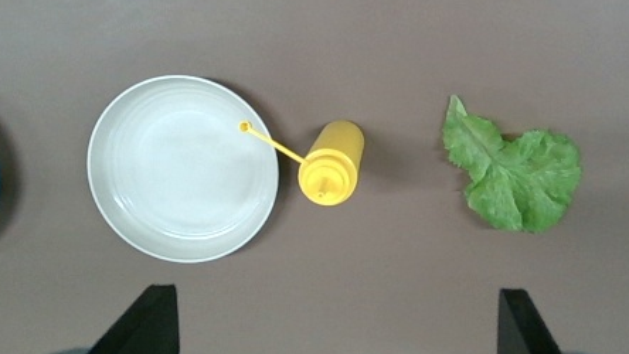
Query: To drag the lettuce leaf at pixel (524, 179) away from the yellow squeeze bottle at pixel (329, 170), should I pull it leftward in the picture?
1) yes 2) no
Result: 2)
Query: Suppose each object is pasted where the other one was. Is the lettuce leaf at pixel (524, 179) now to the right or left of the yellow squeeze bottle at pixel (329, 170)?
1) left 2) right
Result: 1)
